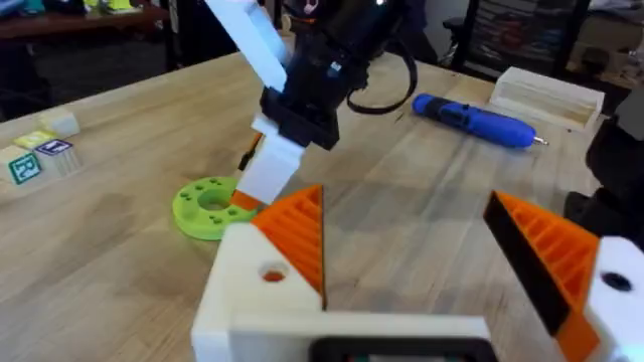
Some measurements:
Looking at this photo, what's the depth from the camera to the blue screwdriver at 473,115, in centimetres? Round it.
approx. 62 centimetres

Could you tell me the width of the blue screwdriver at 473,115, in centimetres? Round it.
approx. 5 centimetres

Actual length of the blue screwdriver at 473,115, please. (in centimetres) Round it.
approx. 20 centimetres

